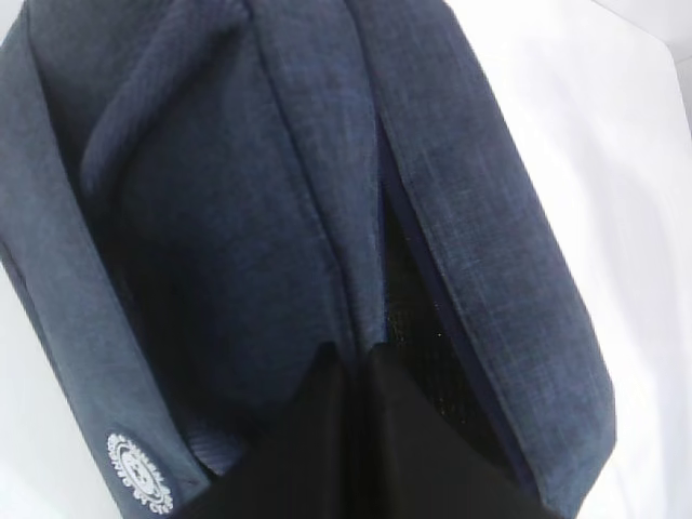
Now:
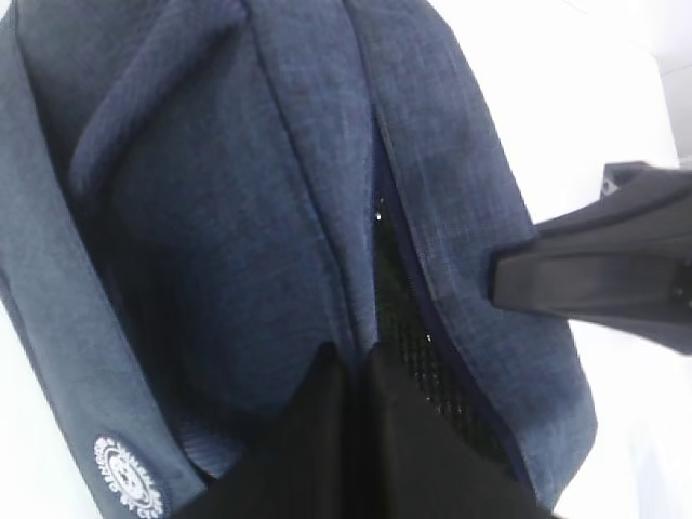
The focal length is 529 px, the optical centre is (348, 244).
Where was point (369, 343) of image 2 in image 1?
moved
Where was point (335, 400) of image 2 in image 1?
on the gripper
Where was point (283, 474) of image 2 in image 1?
on the gripper
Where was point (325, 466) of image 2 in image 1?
on the gripper
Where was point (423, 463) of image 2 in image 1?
on the gripper
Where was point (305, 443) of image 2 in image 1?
on the gripper
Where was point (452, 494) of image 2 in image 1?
on the gripper
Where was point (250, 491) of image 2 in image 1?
on the gripper
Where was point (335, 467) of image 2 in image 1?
on the gripper
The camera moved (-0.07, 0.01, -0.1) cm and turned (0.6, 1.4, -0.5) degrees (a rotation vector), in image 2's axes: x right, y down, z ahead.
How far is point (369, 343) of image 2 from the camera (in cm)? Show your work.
Same point in image 1: it moved, so can't triangulate
Estimated depth ≈ 10.6 cm
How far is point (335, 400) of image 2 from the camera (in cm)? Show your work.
Same point in image 1: it moves with the camera, so can't triangulate
Estimated depth ≈ 9.1 cm
